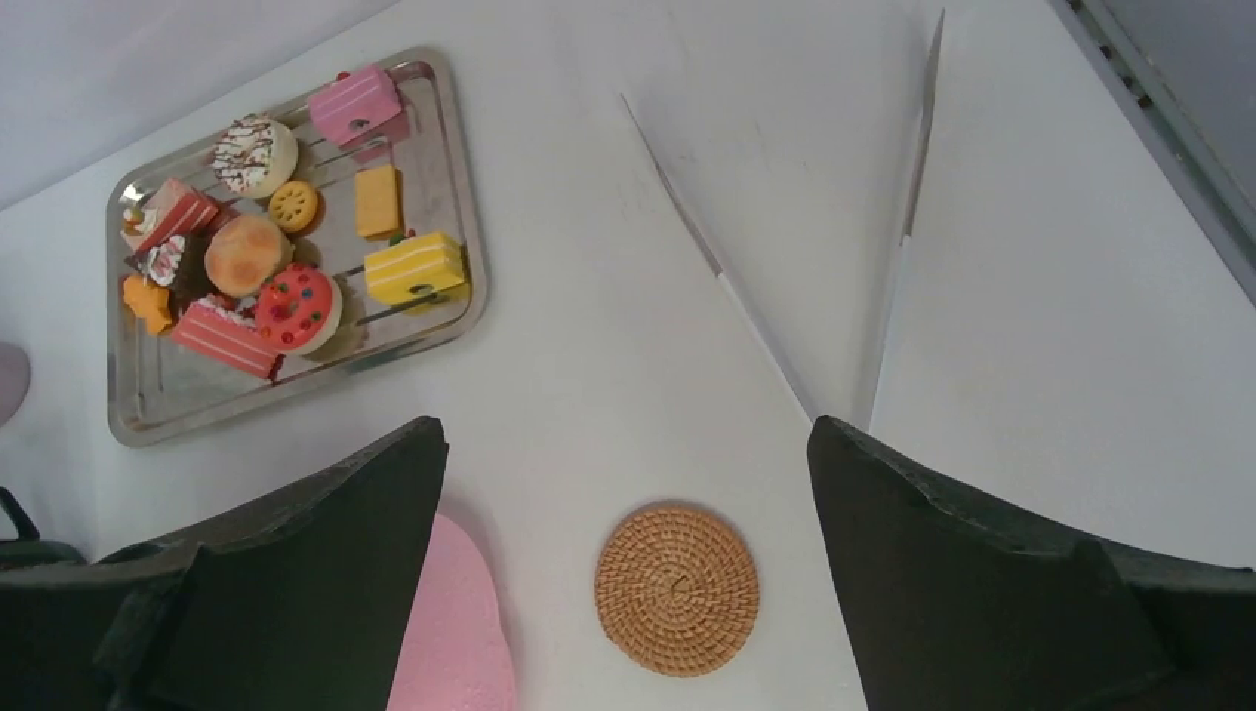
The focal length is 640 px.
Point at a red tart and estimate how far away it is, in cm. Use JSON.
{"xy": [298, 299], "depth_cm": 47.2}
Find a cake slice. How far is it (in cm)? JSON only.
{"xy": [215, 332], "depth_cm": 48.1}
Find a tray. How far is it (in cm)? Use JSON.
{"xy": [176, 391], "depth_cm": 52.0}
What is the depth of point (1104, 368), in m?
0.35
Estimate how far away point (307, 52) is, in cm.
57.0
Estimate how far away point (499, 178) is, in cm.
48.5
